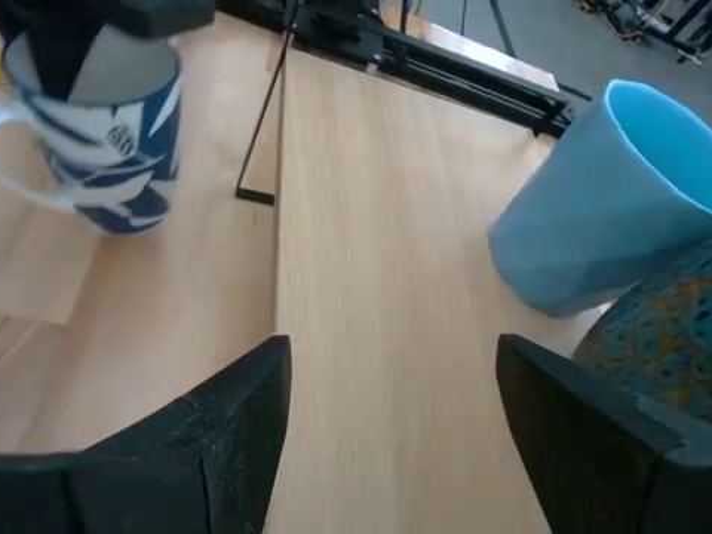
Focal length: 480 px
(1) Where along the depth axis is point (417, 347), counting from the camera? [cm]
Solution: Point (417, 347) sits about 21.9cm away.
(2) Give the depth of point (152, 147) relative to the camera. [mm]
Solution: I'd estimate 260mm.
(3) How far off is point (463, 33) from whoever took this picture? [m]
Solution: Depth: 2.862m.
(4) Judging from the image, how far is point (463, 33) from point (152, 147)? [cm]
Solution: Straight line: 301.5cm.
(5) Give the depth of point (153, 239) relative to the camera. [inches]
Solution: About 14.2in from the camera.
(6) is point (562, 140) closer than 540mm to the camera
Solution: Yes
